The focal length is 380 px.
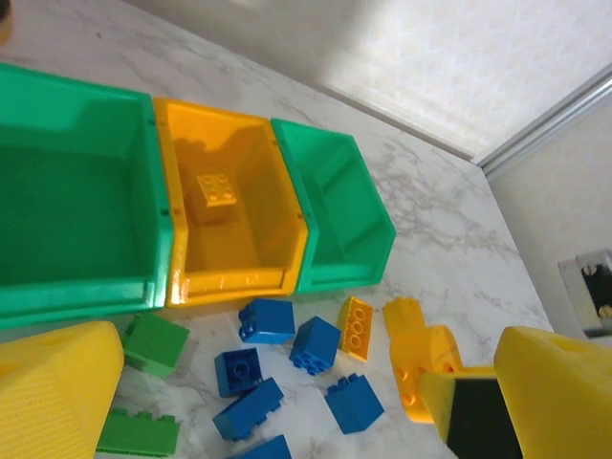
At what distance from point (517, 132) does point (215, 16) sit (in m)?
0.673

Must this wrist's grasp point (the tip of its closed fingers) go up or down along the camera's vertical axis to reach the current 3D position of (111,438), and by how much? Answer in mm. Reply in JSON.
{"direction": "down", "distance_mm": 101}

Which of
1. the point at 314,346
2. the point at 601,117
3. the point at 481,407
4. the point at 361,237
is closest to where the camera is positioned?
the point at 481,407

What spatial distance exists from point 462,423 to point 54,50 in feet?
1.634

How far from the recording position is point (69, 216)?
0.313 meters

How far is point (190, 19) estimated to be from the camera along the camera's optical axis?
21.51 inches

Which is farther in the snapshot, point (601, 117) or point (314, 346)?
point (601, 117)

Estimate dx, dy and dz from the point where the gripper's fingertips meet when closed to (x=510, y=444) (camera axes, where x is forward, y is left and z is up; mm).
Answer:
(78, -95, -71)

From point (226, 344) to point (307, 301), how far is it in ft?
0.344

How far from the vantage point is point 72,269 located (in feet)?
0.963

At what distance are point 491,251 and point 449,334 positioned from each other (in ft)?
1.617

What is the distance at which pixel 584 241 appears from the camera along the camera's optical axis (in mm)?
691

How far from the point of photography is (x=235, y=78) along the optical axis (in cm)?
53.6

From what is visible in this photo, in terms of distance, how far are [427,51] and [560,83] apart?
30.2 centimetres

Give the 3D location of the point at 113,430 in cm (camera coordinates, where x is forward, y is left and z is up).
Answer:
(23.2, 12.0, -12.7)

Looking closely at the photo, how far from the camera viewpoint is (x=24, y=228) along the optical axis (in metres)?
0.290

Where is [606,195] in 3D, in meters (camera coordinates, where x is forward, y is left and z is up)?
(0.677, -0.552, 0.059)

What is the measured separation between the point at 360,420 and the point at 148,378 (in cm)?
18.3

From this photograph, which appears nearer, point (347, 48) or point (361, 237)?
point (361, 237)

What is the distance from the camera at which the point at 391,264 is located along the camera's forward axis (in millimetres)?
510

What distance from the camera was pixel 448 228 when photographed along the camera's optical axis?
64.0cm

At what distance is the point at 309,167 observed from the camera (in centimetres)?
48.7

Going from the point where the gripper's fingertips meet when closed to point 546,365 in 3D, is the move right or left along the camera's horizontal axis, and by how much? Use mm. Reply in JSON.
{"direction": "right", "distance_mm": 49}

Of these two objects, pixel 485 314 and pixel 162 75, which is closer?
pixel 162 75

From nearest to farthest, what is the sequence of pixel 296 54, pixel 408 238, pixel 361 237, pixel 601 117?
pixel 361 237 → pixel 408 238 → pixel 296 54 → pixel 601 117

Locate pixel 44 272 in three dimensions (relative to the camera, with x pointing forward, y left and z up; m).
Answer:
(0.282, 0.198, -0.034)

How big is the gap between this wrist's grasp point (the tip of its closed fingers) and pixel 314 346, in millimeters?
258
